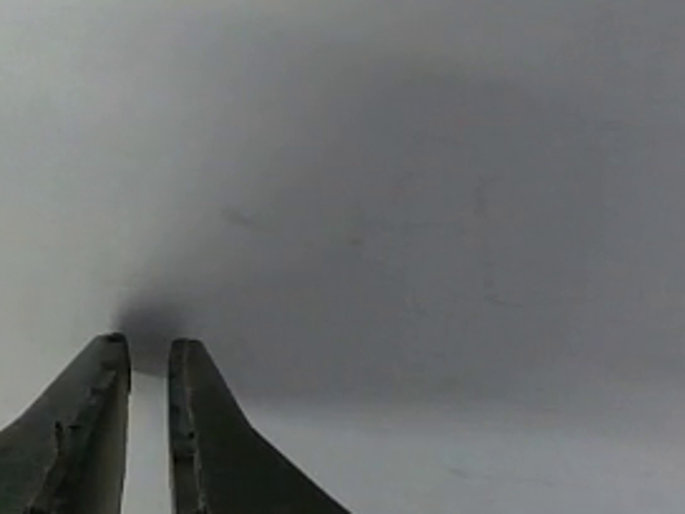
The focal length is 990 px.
From this vantage point, how far off is point (253,185)?

approximately 13.6 cm

Checking: how far is point (331,512) from my camera right now?

approximately 8.5 cm

Is it more than 7 cm from the camera to point (434,162)?

yes

Measure how much further back point (416,318) is relative to point (462,46).

approximately 2.4 cm

By how much does the camera's distance to point (459,416) exceed its distance to point (482,117)?

approximately 3.1 cm

What's the length of the vector from point (462,46) to point (482,117)?

approximately 1.1 cm

What distance separates point (416,318) from point (459,416)?

approximately 2.2 cm

